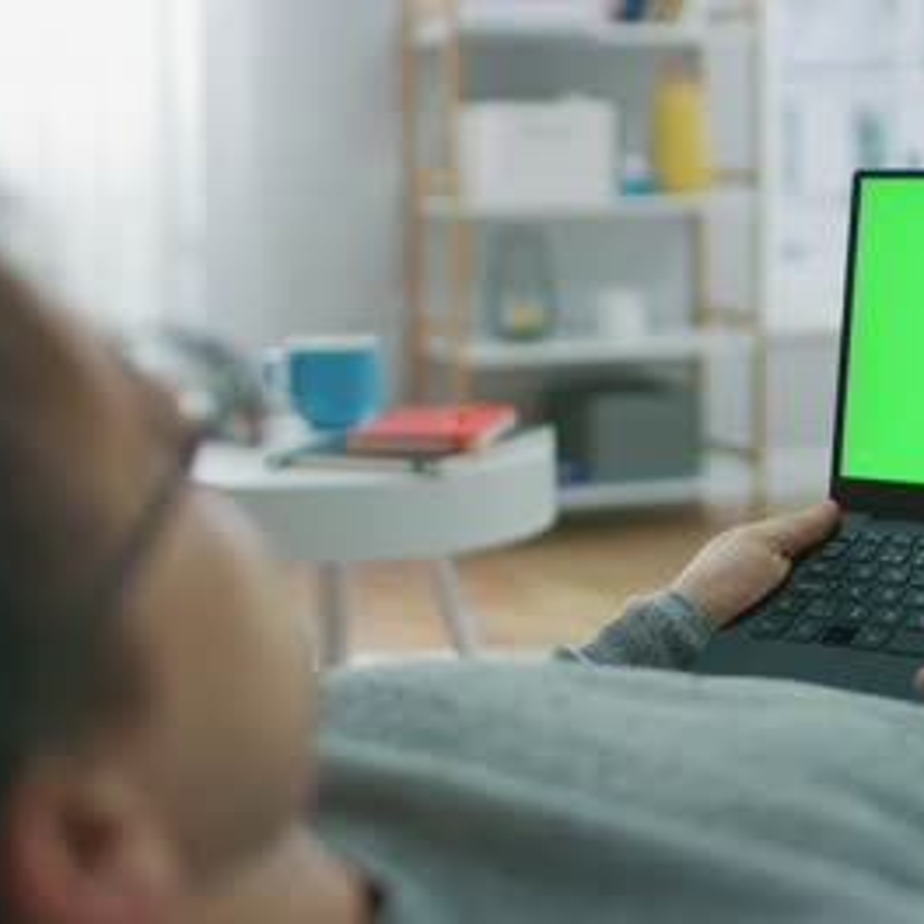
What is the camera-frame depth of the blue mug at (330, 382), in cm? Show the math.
Edges: (284, 382), (380, 382)
Actual size parallel to the image plane ≈ 11.6 cm
Size in the image = 380 - 284 = 96 px
Focal length ≈ 2250 px
Depth = focal length · actual size / size in the image = 2250 · 11.6 / 96 = 271.9 cm
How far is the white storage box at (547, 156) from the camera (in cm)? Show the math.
Edges: (459, 149), (616, 149)
Actual size parallel to the image plane ≈ 32.0 cm
Size in the image = 616 - 459 = 157 px
Depth = focal length · actual size / size in the image = 2250 · 32.0 / 157 = 458.6 cm
